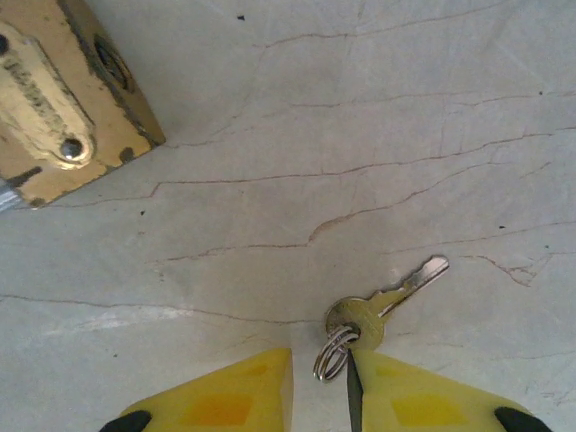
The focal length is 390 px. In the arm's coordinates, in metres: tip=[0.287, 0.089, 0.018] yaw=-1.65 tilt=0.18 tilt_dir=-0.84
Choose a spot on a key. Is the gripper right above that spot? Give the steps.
Key: at (385, 305)
Where the gripper would land: (317, 349)
Gap right in the image ≈ 0.017 m
Gap up in the image ≈ 0.011 m
Image right, in the arm's axes = (cos(yaw), sin(yaw)) = (cos(-1.65), sin(-1.65)) = (-0.079, -0.997)
Image up, in the arm's axes = (-sin(yaw), cos(yaw)) = (0.997, -0.079)
Move = gap right × image right + gap up × image up = 0.017 × (-0.079, -0.997) + 0.011 × (0.997, -0.079) = (0.010, -0.018) m
Target = tip + move = (0.287, 0.089) + (0.010, -0.018) = (0.297, 0.071) m
Distance to move = √(0.010² + (-0.018)²) = 0.021 m
Lined up (within 0.02 m)? 0.021 ≥ 0.02, so no
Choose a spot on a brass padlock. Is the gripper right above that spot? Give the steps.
Brass padlock: at (65, 90)
Where the gripper would land: (317, 349)
Gap right in the image ≈ -0.041 m
Gap up in the image ≈ 0.063 m
Image right, in the arm's axes = (cos(yaw), sin(yaw)) = (cos(-1.65), sin(-1.65)) = (-0.079, -0.997)
Image up, in the arm's axes = (-sin(yaw), cos(yaw)) = (0.997, -0.079)
Move = gap right × image right + gap up × image up = -0.041 × (-0.079, -0.997) + 0.063 × (0.997, -0.079) = (0.066, 0.036) m
Target = tip + move = (0.287, 0.089) + (0.066, 0.036) = (0.353, 0.125) m
Distance to move = √(0.066² + 0.036²) = 0.075 m
Lined up (within 0.02 m)? 0.075 ≥ 0.02, so no
